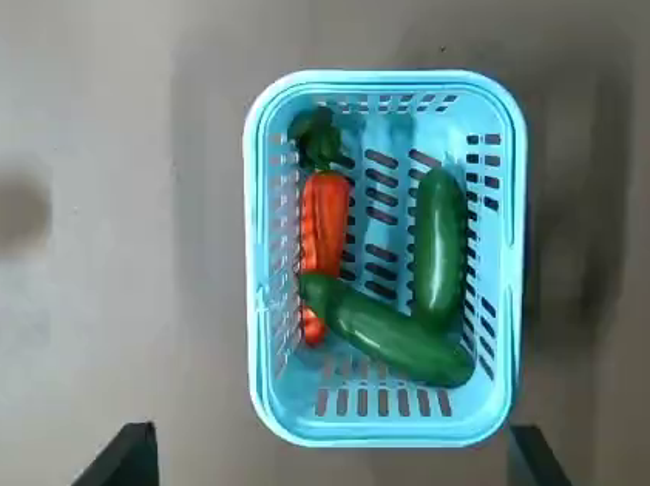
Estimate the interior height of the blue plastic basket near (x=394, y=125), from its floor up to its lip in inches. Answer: 6.0
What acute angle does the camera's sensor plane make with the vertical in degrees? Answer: 80
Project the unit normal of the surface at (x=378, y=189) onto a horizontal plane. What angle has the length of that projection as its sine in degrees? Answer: 2
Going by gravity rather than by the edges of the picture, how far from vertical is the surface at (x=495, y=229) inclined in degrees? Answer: 5
